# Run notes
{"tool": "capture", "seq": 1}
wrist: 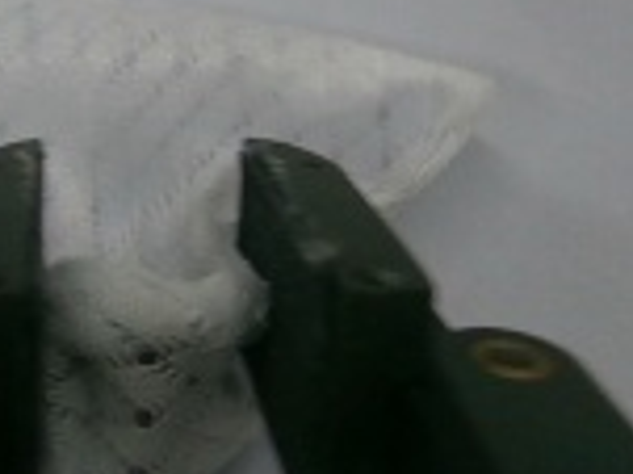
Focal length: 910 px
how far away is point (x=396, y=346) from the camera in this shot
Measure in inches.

3.0 inches

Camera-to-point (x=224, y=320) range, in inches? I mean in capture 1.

3.4 inches

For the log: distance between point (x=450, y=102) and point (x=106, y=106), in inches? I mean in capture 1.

1.6 inches

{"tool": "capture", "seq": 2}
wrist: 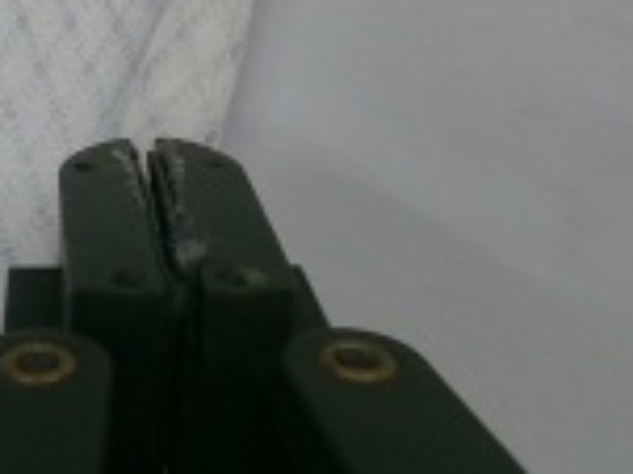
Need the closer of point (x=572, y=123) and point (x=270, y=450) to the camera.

Point (x=270, y=450)

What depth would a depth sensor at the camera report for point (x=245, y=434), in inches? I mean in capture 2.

3.1 inches

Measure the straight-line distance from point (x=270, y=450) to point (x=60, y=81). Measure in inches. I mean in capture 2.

2.6 inches

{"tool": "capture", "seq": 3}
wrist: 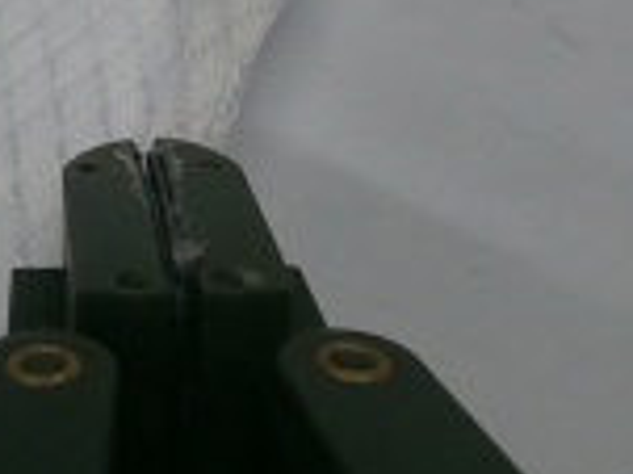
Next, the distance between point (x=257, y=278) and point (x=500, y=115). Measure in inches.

2.3 inches

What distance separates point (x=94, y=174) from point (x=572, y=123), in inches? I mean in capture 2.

2.6 inches

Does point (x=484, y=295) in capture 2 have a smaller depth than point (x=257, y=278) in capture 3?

No

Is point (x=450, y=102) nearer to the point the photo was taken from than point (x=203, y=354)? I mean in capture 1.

No

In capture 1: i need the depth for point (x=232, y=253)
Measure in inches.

3.7 inches

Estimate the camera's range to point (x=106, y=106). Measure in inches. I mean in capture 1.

4.1 inches

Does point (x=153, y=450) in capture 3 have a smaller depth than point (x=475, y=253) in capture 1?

Yes

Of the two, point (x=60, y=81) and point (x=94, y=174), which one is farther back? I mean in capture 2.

Point (x=60, y=81)

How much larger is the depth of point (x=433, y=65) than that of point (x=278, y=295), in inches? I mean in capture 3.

2.0 inches

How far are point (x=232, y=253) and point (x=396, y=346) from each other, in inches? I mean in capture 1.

1.0 inches

